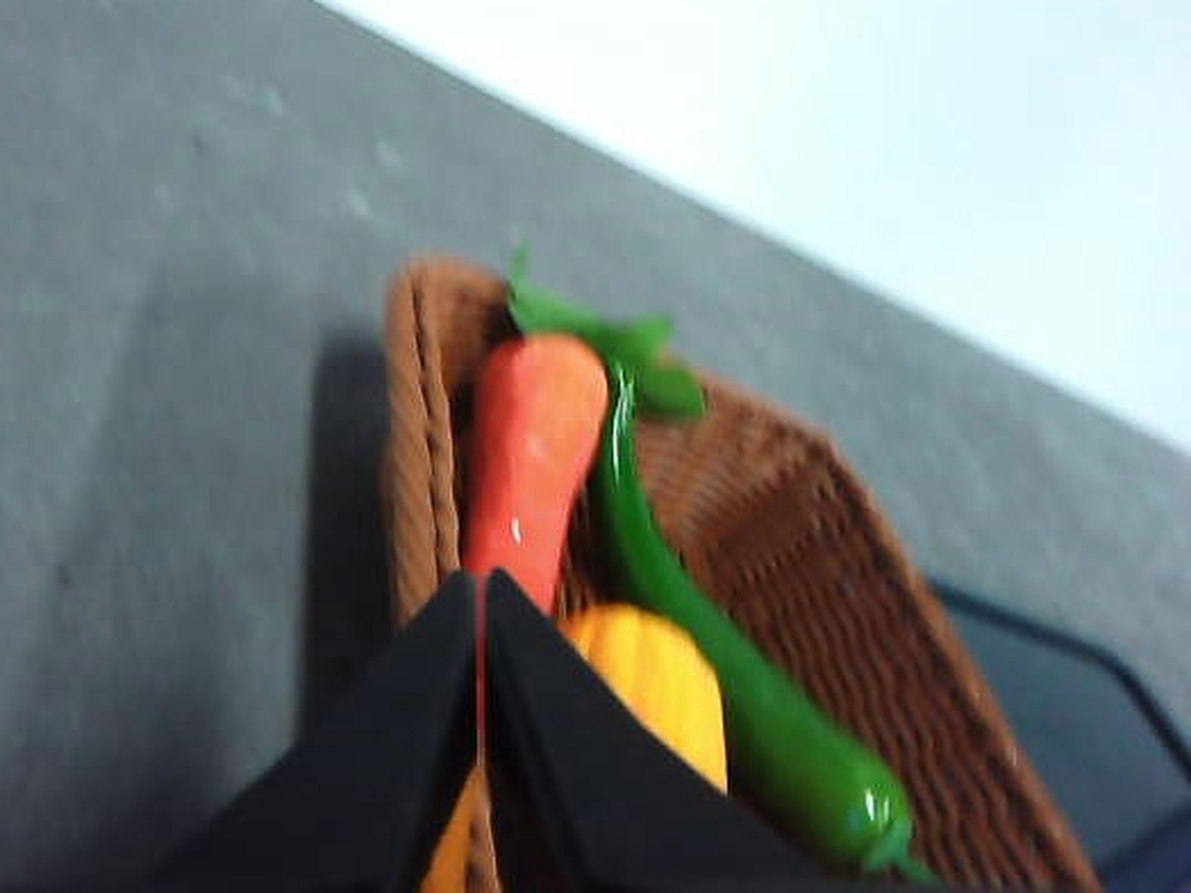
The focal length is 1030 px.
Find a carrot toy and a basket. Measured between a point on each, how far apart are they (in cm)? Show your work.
Carrot toy: pixel (532, 451), depth: about 29.4 cm
Basket: pixel (805, 555), depth: about 37.4 cm
Offset in the image plane: about 11.2 cm
Depth offset = 37.4 - 29.4 = 8.0 cm
Total distance = sqrt(offset in the image plane^2 + depth offset^2) = sqrt(11.2^2 + 8.0^2) = 13.8 cm
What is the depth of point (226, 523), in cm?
29.1
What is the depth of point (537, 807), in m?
0.080
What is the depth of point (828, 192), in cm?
84.3
